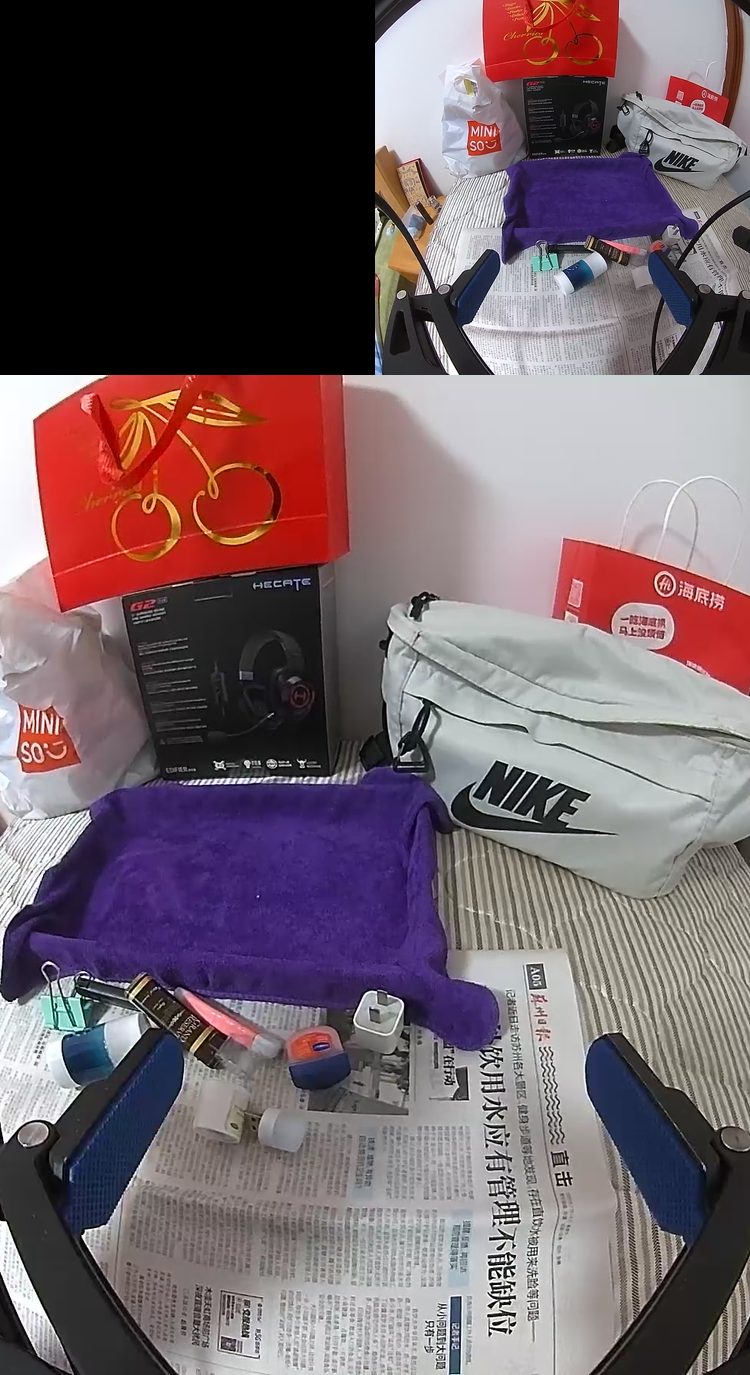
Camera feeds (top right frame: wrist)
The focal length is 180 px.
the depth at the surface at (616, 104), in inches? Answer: 19.7 in.
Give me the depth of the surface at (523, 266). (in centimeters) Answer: 26.5 cm.
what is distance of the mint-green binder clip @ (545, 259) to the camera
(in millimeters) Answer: 259 mm.
